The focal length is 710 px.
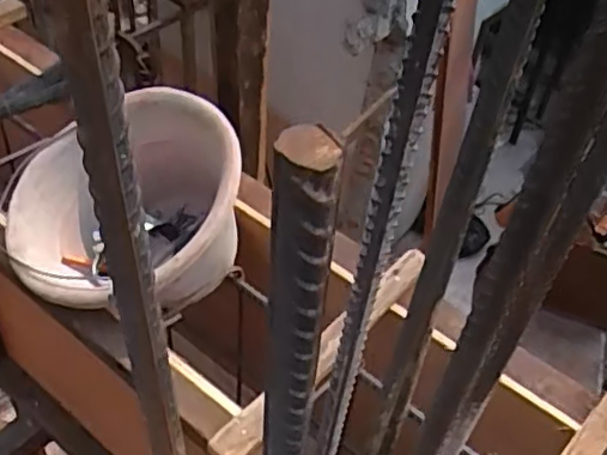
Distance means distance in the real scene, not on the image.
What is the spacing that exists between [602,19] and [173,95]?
0.66 metres

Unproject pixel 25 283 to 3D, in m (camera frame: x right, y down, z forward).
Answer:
(-0.292, 0.059, 0.754)

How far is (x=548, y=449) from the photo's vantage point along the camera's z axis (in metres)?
0.72

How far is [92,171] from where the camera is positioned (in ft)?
0.65

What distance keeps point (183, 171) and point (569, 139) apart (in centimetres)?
71.4

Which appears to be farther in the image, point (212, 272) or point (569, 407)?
point (212, 272)

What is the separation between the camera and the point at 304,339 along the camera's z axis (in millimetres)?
171

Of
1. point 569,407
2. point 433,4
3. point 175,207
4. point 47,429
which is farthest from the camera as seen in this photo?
point 47,429

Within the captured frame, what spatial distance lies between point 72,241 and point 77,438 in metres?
0.43

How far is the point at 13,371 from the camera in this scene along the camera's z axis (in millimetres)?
1105

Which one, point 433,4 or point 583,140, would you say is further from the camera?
point 433,4

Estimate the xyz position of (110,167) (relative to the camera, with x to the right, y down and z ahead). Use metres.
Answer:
(-0.052, -0.016, 0.194)

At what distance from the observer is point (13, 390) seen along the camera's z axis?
3.585 ft

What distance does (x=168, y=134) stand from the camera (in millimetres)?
829

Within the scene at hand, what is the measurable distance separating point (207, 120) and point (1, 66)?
1.671ft

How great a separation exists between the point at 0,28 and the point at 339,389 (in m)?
0.95

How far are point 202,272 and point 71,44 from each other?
642mm

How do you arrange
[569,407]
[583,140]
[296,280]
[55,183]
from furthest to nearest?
[55,183], [569,407], [583,140], [296,280]

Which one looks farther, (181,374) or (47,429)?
(47,429)

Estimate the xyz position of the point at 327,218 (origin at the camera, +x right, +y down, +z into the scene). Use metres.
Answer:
(0.005, -0.002, 0.143)

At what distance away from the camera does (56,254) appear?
80.4 cm

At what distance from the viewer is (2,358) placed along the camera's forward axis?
1099 millimetres

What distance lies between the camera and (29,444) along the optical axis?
1106mm
